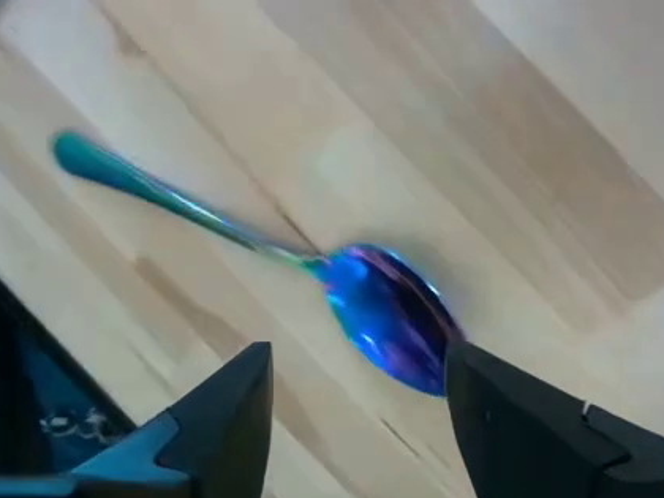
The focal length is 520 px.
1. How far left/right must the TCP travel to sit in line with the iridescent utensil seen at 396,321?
right 1.4 centimeters
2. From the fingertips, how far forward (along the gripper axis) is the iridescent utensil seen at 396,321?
5.5 centimeters
